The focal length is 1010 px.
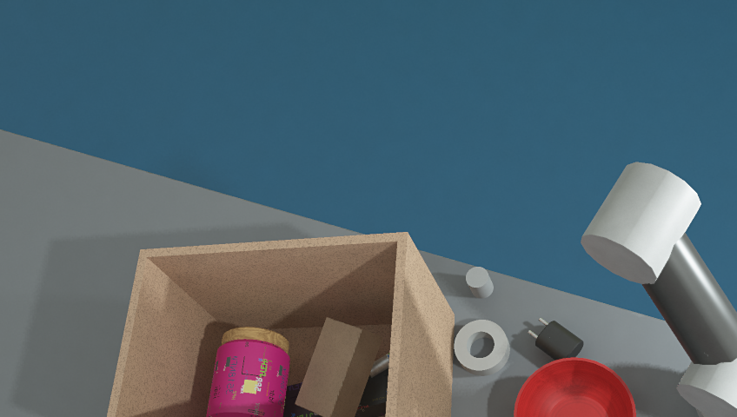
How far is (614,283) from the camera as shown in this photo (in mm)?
2094

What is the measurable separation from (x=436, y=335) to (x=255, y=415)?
0.212m

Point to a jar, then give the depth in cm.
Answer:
(249, 374), 109.3 cm

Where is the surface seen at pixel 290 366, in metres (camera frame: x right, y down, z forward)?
(-0.094, 0.191, 1.216)

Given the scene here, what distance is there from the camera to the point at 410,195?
2.341 m

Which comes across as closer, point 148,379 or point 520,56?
point 148,379

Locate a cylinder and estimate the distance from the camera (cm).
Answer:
(479, 282), 116.3 cm

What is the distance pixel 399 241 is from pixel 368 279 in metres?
0.104

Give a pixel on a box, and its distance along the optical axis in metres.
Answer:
[338,370], 1.085 metres

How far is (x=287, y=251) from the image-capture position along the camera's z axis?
1.044 meters

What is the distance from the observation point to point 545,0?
249.5 cm

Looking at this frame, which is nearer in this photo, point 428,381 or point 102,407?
point 428,381

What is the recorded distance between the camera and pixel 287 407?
1.148 meters

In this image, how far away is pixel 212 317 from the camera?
1226mm

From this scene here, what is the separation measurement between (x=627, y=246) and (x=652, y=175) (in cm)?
6.5

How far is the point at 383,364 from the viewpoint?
1.124 m

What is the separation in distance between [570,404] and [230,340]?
38.2 centimetres

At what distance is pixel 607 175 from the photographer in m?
2.217

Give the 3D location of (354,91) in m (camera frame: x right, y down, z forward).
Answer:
(-0.036, -0.295, 2.533)

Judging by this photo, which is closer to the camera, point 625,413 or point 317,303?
point 625,413
